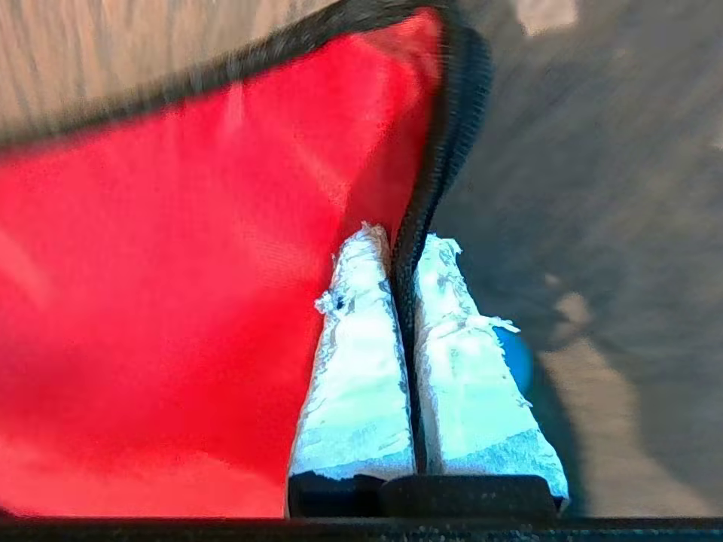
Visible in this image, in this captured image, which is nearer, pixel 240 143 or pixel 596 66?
pixel 596 66

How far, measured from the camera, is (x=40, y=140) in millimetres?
250

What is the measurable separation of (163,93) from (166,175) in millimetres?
36

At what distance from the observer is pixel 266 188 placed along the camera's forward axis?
21.3cm

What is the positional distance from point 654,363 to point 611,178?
0.326 feet

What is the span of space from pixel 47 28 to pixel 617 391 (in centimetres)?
32.0

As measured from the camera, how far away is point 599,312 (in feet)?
0.730

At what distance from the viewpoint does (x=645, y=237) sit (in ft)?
0.640

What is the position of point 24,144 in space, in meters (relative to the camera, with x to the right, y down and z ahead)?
(-0.178, -0.067, 0.256)

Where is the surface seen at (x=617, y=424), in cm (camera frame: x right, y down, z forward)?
(13.5, 8.1, 26.0)

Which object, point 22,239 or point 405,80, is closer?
point 405,80

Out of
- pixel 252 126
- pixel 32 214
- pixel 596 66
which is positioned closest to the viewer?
pixel 596 66

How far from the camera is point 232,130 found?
0.686ft

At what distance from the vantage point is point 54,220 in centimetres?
26.1

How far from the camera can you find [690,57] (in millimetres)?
156

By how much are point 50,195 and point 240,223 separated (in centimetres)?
11.6

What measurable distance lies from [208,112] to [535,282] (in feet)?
0.535

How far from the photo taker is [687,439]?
0.252m

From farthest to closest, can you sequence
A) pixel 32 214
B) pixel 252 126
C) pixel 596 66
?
pixel 32 214, pixel 252 126, pixel 596 66

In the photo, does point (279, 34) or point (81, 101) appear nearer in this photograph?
point (279, 34)

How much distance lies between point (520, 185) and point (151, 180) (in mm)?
166

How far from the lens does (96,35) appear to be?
0.213 meters

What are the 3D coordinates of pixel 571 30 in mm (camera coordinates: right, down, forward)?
(69, -79, 161)
